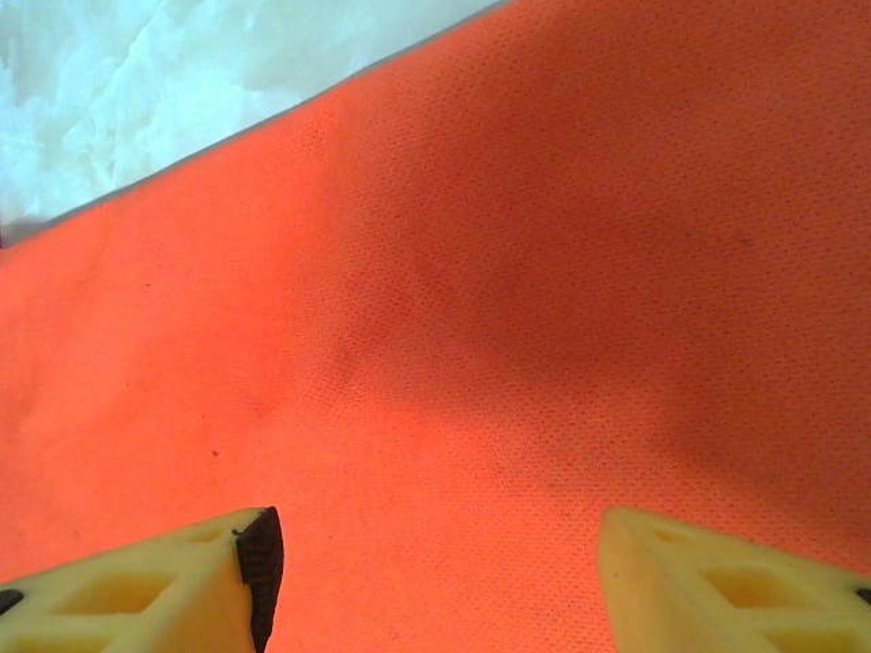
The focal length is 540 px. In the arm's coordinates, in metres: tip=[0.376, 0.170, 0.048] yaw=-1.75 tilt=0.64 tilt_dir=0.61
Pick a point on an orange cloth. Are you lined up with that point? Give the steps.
Orange cloth: at (539, 278)
Going straight down, the gripper lands at: (511, 479)
Gap right in the picture: about 0.007 m
Gap up in the picture: about 0.047 m
Picture right, in the arm's axes = (cos(yaw), sin(yaw)) = (cos(-1.75), sin(-1.75)) = (-0.178, -0.984)
Picture up, in the arm's axes = (-sin(yaw), cos(yaw)) = (0.984, -0.178)
Move = gap right * picture right + gap up * picture up = 0.007 * (-0.178, -0.984) + 0.047 * (0.984, -0.178) = (0.045, -0.015) m
Target = tip + move = (0.376, 0.170) + (0.045, -0.015) = (0.421, 0.155) m
Length of the move = sqrt(0.045^2 + (-0.015)^2) = 0.047 m
Lined up (within 0.02 m)? 0.047 >= 0.02, so no
